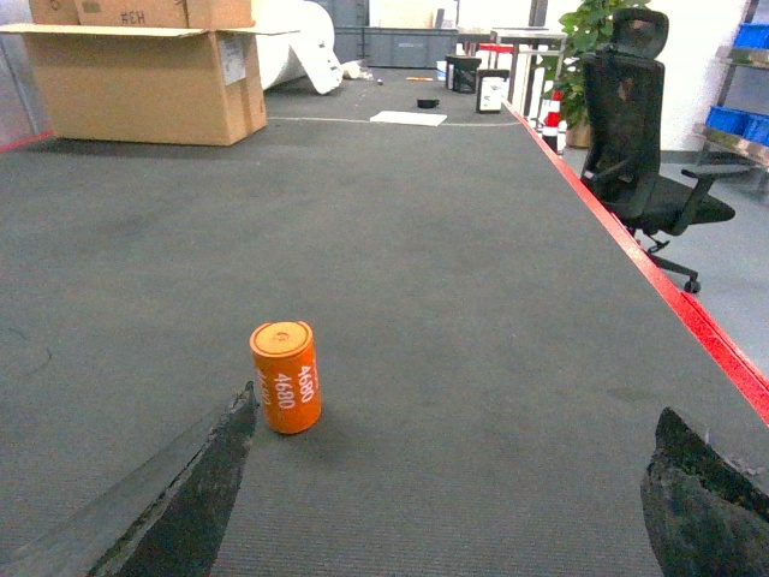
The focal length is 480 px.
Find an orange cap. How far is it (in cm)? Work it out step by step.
Position in the image: (286, 376)
Opposite edges: (278, 321), (294, 434)
Size in the image = sqrt((294 - 278)^2 + (434 - 321)^2) = 114 px
Real size: about 9.0 cm
Depth = focal length * real size / size in the image = 480 * 9.0 / 114 = 37.9 cm
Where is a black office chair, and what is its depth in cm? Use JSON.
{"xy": [636, 132], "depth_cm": 179.5}
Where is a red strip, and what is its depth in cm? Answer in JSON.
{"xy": [674, 301], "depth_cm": 58.0}
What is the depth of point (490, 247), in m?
0.704
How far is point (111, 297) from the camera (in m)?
0.557
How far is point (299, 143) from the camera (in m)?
1.191
